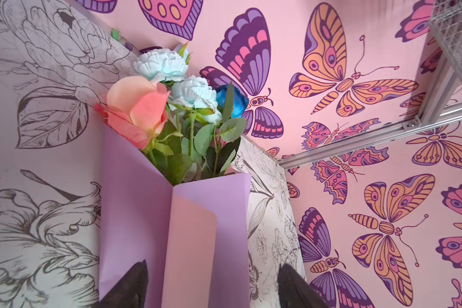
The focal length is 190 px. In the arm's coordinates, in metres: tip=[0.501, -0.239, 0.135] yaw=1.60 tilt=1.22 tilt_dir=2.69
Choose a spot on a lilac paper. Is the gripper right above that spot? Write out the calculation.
Lilac paper: at (121, 238)
Where the gripper would land: (94, 279)
Gap right in the image ≈ 0.011 m
Gap up in the image ≈ 0.031 m
Image right, in the arm's axes = (cos(yaw), sin(yaw)) = (cos(1.60), sin(1.60)) = (-0.029, 1.000)
Image up, in the arm's axes = (-sin(yaw), cos(yaw)) = (-1.000, -0.029)
Move = gap right × image right + gap up × image up = 0.011 × (-0.029, 1.000) + 0.031 × (-1.000, -0.029) = (-0.031, 0.010) m
Target = tip + move = (0.501, -0.239) + (-0.031, 0.010) = (0.470, -0.229) m
Length of the move = √((-0.031)² + 0.010²) = 0.033 m
Lined up (within 0.02 m)? 0.033 ≥ 0.02, so no
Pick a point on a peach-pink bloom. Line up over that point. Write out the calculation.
Peach-pink bloom: at (135, 114)
Where the gripper would land: (94, 279)
Gap right in the image ≈ -0.018 m (as if seen from straight overhead; perspective puts the point's pixel right of the landing spot)
Gap up in the image ≈ 0.133 m
Image right, in the arm's axes = (cos(yaw), sin(yaw)) = (cos(1.60), sin(1.60)) = (-0.029, 1.000)
Image up, in the arm's axes = (-sin(yaw), cos(yaw)) = (-1.000, -0.029)
Move = gap right × image right + gap up × image up = -0.018 × (-0.029, 1.000) + 0.133 × (-1.000, -0.029) = (-0.132, -0.022) m
Target = tip + move = (0.501, -0.239) + (-0.132, -0.022) = (0.369, -0.261) m
Length of the move = √((-0.132)² + (-0.022)²) = 0.134 m
Lined up before the move (within 0.02 m)? 0.134 ≥ 0.02, so no
